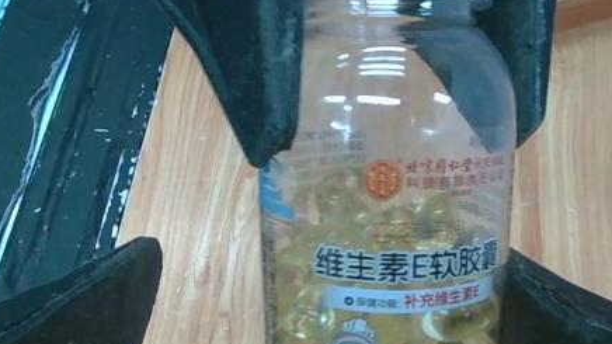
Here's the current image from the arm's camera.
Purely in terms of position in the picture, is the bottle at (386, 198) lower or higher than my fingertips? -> higher
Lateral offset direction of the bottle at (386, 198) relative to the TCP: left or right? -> right
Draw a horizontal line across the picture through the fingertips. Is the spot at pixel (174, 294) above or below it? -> below
